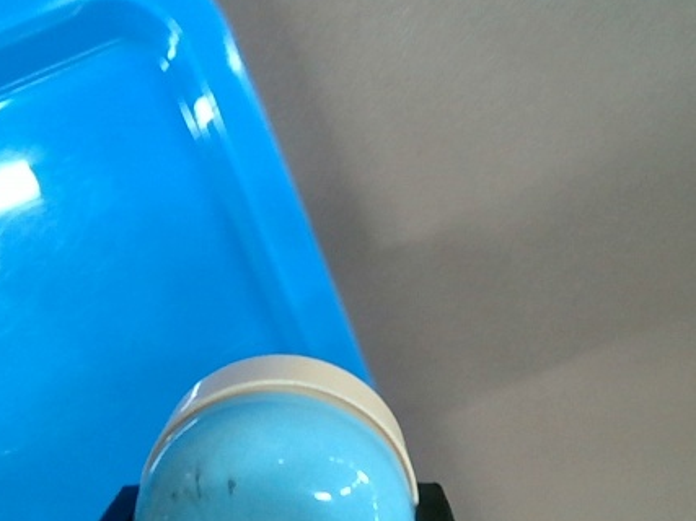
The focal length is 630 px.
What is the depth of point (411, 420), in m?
0.24
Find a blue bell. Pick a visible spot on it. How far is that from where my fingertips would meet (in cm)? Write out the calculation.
Where the fingertips would meet: pixel (279, 510), depth ~ 16.4 cm
Blue bell: pixel (271, 513), depth ~ 11.3 cm
Ahead = object depth - fingertip depth = 11.3 - 16.4 = -5.1 cm
Right of the fingertips ~ 0.2 cm
Down from the fingertips ~ -1.8 cm
Total distance = sqrt(ahead**2 + right**2 + down**2) = sqrt((-5.1)**2 + 0.2**2 + (-1.8)**2) = 5.4 cm
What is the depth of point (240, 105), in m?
0.18
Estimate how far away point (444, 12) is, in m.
0.20
